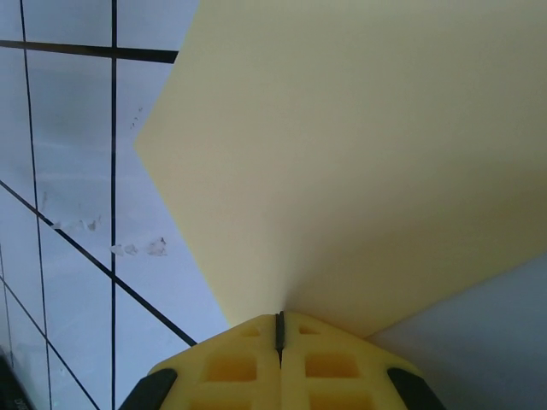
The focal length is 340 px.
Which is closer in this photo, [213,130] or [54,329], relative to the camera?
[213,130]

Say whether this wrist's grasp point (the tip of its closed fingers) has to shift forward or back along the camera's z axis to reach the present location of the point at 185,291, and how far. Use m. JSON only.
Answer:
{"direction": "forward", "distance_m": 0.033}

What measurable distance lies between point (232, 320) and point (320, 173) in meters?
0.059

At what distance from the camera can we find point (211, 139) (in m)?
0.104

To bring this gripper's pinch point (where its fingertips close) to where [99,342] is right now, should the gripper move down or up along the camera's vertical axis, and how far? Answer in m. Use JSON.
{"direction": "down", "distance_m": 0.040}

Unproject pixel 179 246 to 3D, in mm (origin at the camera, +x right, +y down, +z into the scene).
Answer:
(-34, 14, 123)

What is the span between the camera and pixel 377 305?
0.078 m

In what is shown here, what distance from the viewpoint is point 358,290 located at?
8.0 cm

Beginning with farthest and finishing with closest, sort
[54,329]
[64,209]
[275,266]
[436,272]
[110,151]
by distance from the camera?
[54,329]
[64,209]
[110,151]
[275,266]
[436,272]

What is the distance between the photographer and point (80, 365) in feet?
0.694

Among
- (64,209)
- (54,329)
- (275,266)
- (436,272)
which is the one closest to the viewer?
(436,272)

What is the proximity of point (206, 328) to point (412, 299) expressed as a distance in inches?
3.00

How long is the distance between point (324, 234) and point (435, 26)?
0.049m

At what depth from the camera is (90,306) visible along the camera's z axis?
18.7 cm

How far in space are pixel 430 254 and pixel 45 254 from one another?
238 mm

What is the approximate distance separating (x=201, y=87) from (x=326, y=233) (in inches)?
2.34

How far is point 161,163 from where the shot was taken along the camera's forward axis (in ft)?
0.402

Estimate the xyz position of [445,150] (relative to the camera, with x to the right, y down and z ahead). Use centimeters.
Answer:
(3.3, -1.1, 6.4)

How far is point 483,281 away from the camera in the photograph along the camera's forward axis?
6.4cm

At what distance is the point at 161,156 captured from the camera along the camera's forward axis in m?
0.122

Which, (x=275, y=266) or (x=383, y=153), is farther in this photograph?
(x=275, y=266)

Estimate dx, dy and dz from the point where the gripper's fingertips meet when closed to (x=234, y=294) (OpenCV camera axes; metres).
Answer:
(-0.014, -0.007, 0.016)

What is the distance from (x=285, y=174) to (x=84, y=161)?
121mm

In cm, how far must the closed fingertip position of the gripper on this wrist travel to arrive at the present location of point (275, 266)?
1.8

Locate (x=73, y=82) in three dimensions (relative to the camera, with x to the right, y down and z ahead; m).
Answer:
(-0.094, -0.060, 0.158)

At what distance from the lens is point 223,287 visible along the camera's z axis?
0.366ft

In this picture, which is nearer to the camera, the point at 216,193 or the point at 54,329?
the point at 216,193
